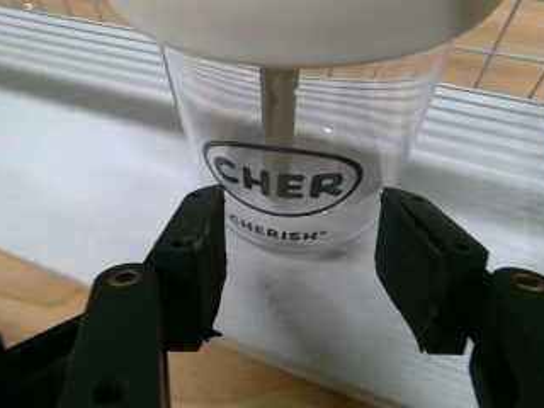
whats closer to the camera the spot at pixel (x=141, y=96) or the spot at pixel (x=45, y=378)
I'd say the spot at pixel (x=45, y=378).
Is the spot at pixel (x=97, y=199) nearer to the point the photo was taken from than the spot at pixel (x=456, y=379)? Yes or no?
No
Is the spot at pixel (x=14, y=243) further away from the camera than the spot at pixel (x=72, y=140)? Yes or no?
No
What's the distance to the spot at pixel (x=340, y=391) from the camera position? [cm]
Its depth is about 12.3 centimeters.
